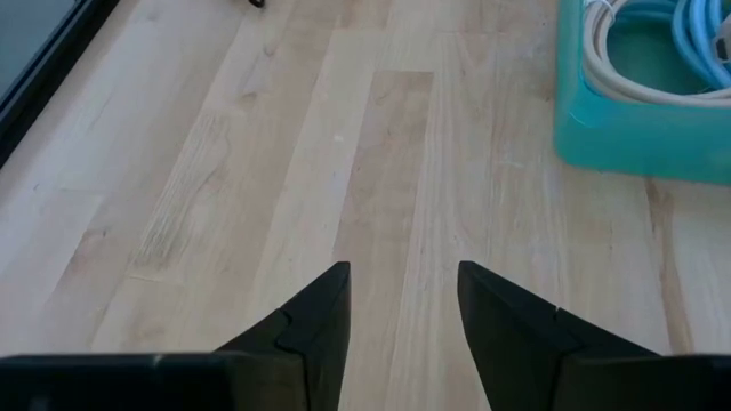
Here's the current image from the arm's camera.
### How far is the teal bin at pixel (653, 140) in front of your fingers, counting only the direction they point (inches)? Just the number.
4.3

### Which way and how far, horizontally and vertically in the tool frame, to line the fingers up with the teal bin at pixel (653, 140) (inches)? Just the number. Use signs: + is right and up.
(5.8, 0.9)

